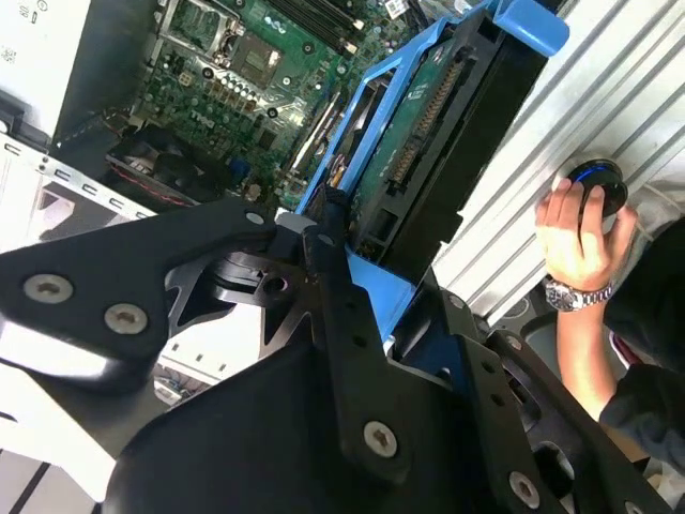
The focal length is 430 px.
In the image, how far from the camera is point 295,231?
0.119 m

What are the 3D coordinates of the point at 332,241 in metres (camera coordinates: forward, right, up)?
(0.117, -0.002, 0.004)

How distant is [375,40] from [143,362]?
41.6 centimetres

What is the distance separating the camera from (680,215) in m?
0.721

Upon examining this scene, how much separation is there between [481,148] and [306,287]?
0.065m

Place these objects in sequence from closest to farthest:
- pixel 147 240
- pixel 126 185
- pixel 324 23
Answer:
pixel 147 240, pixel 126 185, pixel 324 23

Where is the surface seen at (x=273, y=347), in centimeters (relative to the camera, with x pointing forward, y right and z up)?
(10.3, -1.6, -2.2)

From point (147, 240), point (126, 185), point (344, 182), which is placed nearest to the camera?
point (147, 240)

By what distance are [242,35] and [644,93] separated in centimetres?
42.4

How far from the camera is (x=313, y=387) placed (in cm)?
7.6

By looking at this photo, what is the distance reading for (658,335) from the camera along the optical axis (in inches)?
30.25

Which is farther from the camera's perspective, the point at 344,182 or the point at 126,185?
the point at 126,185

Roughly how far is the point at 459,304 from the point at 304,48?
37.0cm

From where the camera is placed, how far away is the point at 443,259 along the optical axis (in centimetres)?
56.5

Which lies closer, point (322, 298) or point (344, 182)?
point (322, 298)

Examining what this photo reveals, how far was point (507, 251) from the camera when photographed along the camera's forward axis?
555mm

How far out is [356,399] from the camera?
68 millimetres

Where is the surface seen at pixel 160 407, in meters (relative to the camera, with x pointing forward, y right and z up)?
(0.067, -0.029, -0.024)

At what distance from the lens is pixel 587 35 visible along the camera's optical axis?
421mm

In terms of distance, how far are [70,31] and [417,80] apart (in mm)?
269

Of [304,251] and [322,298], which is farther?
[304,251]

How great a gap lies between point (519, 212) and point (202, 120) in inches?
15.27

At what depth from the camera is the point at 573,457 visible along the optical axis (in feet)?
0.298
